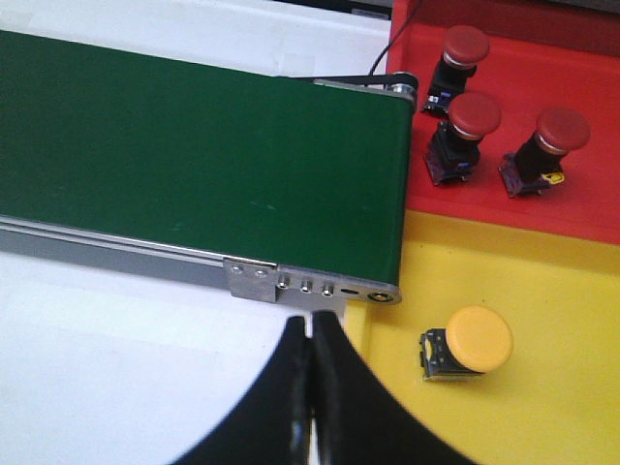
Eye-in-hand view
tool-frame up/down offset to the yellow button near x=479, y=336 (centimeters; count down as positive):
8.7
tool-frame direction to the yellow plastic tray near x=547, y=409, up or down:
down
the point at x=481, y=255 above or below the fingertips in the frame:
above
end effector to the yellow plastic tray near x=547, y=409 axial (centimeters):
16.9
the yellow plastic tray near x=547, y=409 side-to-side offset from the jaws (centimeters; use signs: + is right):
16.2
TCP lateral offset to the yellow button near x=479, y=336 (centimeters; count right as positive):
9.4
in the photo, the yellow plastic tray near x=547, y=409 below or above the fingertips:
below
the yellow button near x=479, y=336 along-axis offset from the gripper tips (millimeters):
137
